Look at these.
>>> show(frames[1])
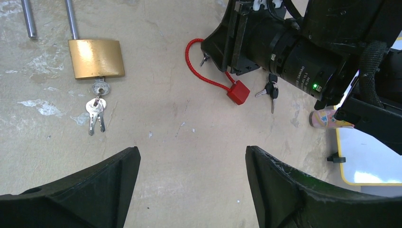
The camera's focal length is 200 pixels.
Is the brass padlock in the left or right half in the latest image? Left
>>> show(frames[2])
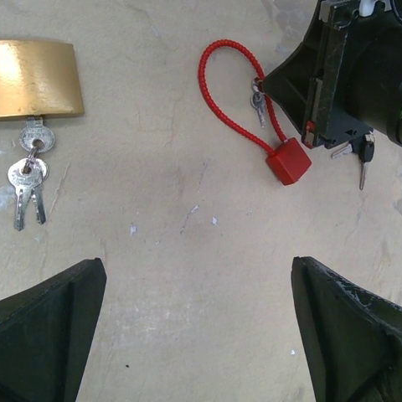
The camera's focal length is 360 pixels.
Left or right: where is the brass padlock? Left
